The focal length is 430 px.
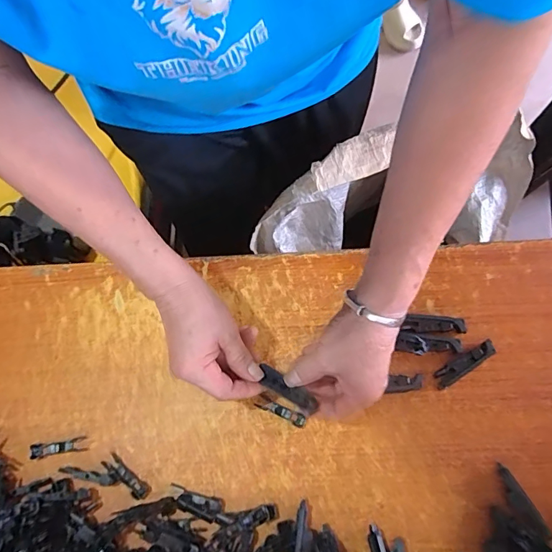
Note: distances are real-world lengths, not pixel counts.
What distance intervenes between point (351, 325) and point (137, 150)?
0.373m

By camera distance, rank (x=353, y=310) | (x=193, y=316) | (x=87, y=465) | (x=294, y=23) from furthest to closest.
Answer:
(x=87, y=465)
(x=193, y=316)
(x=353, y=310)
(x=294, y=23)

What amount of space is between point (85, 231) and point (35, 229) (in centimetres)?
39.3

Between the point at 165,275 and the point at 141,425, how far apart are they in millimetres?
182

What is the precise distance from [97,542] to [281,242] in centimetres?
37.5

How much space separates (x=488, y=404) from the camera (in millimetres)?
439

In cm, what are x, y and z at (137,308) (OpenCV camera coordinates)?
(-15.7, 3.7, 50.0)

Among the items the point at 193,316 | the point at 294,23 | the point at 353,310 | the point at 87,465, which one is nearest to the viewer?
the point at 294,23

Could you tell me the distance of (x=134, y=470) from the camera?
1.444 feet

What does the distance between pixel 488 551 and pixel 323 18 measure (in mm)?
472

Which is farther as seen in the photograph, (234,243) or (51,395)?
(234,243)

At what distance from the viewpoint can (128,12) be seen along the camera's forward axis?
9.51 inches

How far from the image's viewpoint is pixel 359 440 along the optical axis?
1.434ft

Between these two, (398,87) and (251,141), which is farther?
(398,87)

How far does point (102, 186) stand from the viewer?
36.9 cm

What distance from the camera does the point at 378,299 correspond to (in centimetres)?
32.9

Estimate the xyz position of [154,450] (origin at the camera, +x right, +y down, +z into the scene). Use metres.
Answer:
(-0.124, 0.179, 0.447)

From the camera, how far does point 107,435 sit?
455mm

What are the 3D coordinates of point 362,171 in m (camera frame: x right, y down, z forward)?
(0.109, -0.132, 0.544)

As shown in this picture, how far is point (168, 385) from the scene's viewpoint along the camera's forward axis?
0.468m

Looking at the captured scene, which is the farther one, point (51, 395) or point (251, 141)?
point (251, 141)

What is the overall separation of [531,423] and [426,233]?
266mm

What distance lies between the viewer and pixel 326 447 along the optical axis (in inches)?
17.21
